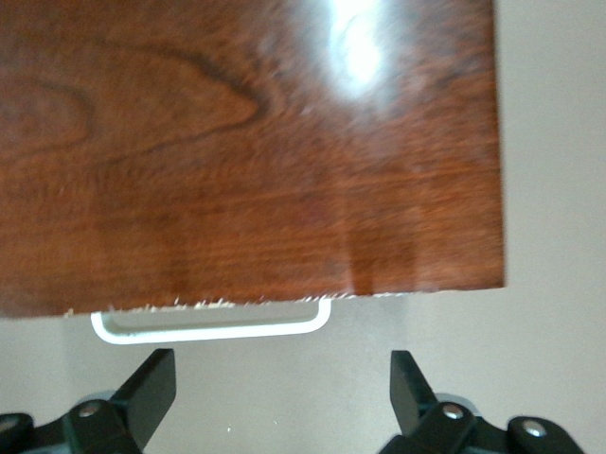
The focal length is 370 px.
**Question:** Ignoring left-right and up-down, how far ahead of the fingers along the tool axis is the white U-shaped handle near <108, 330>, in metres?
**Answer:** 0.091

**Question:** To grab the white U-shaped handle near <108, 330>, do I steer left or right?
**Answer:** left

